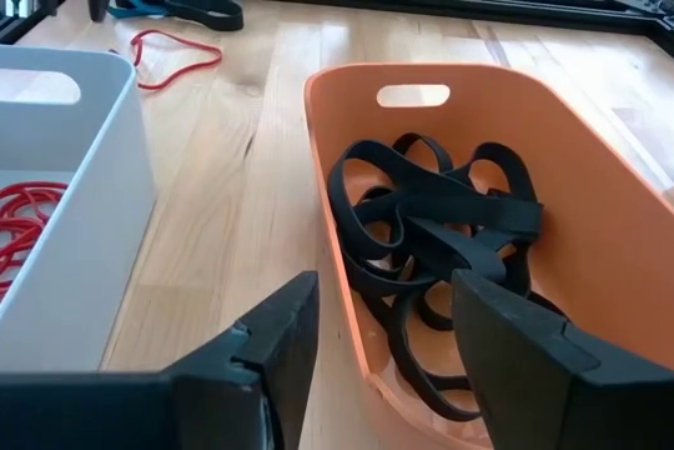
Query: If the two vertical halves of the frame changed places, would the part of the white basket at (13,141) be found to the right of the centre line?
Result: yes
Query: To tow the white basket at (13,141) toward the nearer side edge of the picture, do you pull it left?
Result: yes
